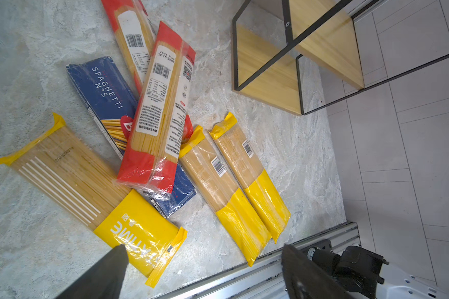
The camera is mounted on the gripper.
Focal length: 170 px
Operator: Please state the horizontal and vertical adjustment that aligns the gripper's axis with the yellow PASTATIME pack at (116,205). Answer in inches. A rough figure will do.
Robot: Left by 5 in; down by 4 in.
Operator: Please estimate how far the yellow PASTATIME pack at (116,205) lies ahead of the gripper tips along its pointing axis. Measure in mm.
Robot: 134 mm.
